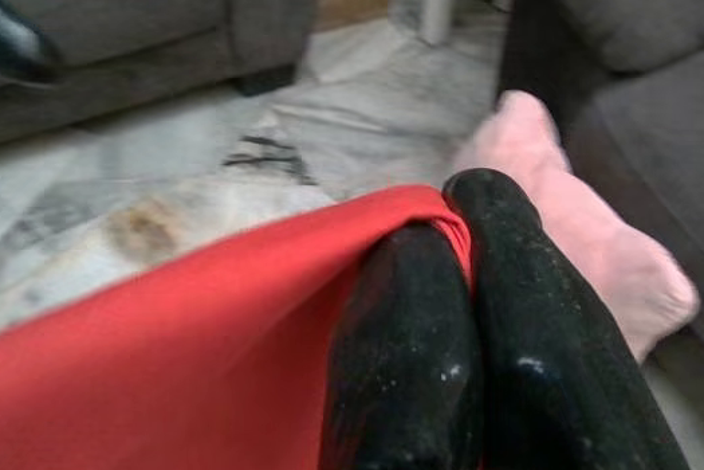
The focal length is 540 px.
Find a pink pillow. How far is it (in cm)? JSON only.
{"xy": [638, 281], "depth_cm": 66.6}
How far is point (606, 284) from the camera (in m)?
0.690
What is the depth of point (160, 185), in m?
1.081
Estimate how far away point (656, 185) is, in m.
0.677
